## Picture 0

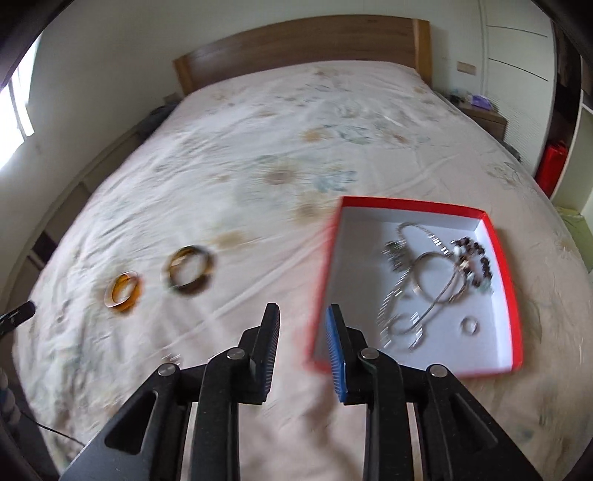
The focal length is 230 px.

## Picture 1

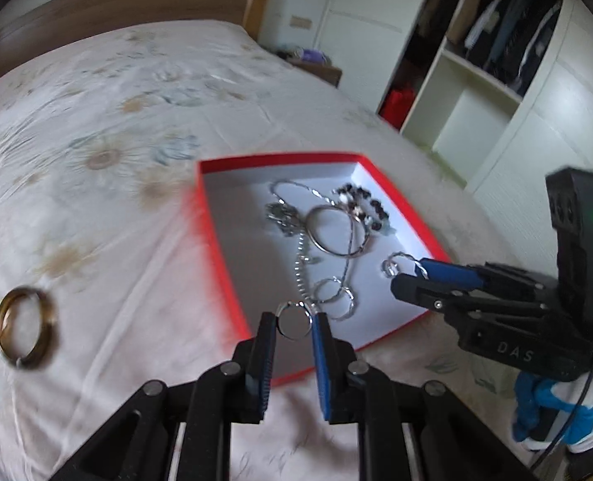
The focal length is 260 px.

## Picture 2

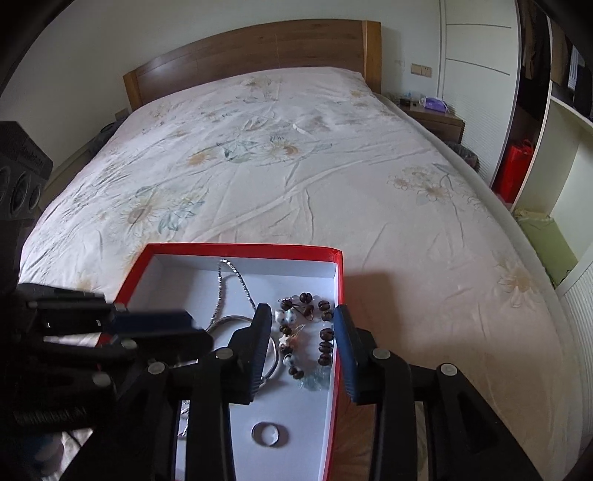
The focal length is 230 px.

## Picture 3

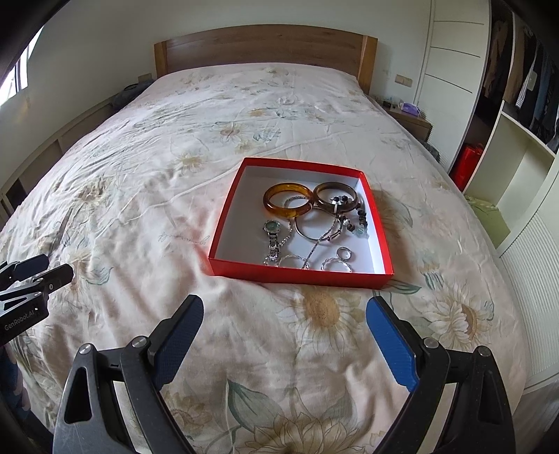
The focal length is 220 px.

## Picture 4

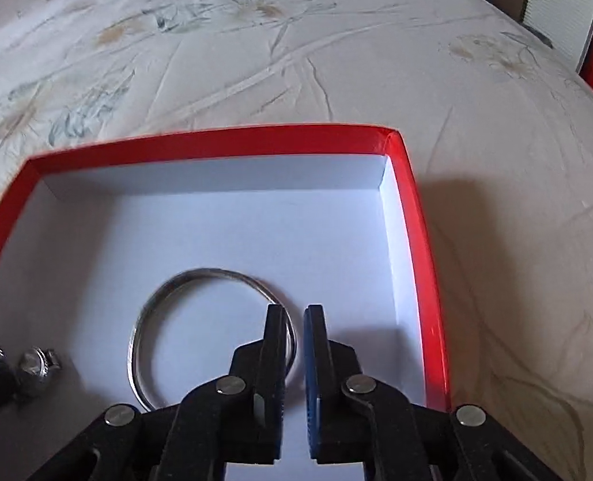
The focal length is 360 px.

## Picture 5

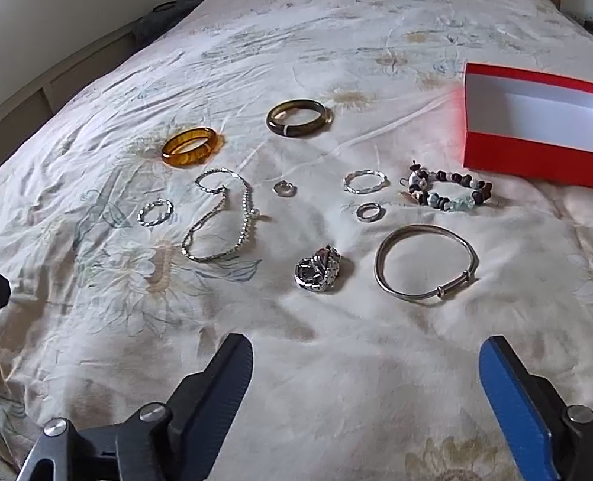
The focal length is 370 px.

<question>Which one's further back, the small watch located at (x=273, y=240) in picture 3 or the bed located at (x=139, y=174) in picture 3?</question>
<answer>bed</answer>
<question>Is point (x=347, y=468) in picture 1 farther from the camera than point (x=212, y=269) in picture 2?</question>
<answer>no</answer>
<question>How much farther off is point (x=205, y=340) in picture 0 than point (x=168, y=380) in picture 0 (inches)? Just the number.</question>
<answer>6.7</answer>
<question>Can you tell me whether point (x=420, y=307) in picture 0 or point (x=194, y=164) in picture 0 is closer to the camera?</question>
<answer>point (x=420, y=307) in picture 0</answer>
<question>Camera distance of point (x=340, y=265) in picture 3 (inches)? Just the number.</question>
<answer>10.3</answer>
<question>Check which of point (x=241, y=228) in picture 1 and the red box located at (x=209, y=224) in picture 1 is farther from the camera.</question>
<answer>point (x=241, y=228) in picture 1</answer>
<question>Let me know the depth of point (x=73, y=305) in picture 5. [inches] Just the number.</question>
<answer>10.8</answer>
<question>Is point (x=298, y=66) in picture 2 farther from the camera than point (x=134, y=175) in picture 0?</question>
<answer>yes</answer>
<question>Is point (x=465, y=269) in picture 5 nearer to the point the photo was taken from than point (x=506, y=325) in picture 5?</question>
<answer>no</answer>
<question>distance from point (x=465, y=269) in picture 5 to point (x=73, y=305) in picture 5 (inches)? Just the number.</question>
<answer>12.4</answer>
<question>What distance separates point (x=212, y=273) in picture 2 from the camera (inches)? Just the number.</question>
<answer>8.6</answer>
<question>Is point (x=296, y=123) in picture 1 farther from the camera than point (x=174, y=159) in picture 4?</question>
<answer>yes</answer>
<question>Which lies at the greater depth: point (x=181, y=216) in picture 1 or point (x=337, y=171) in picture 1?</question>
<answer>point (x=337, y=171) in picture 1</answer>
